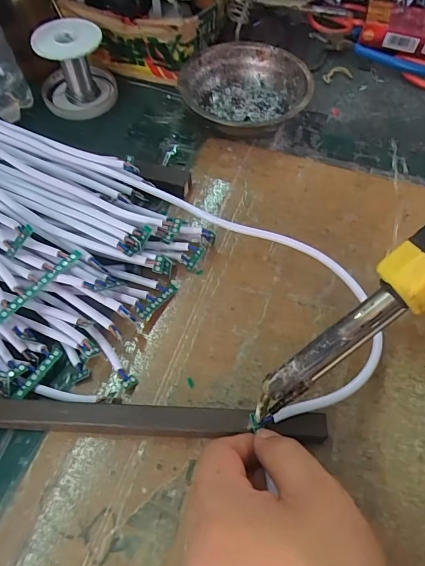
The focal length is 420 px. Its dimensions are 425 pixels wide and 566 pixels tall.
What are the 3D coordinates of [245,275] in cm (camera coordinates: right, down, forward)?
(2.7, -0.6, 33.3)

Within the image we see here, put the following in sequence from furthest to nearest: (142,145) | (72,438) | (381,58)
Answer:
(381,58)
(142,145)
(72,438)

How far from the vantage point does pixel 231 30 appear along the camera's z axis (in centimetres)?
45.6

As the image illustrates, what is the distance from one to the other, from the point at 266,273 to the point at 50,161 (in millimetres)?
203

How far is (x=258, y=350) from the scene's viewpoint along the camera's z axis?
30.0cm

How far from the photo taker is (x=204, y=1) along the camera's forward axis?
0.447 metres

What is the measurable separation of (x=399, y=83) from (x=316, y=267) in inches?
10.54

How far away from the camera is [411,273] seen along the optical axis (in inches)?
7.93

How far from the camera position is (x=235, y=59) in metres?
0.437

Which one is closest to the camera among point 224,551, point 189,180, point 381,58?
point 224,551

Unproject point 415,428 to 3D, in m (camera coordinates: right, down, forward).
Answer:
(0.133, 0.096, 0.272)

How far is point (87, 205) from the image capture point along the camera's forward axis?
323mm

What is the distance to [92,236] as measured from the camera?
312 millimetres

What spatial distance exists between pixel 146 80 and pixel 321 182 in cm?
23.7

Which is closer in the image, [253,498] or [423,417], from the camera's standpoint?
[253,498]

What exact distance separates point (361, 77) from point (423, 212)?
196 millimetres

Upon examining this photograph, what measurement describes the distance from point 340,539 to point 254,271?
201 mm

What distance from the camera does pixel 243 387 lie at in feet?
0.939

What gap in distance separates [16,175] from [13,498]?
0.238 m

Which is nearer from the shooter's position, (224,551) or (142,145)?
(224,551)

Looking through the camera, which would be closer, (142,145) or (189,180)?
(189,180)

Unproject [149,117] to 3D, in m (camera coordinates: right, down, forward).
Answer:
(-0.066, -0.173, 0.434)

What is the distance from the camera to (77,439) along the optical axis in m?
0.269
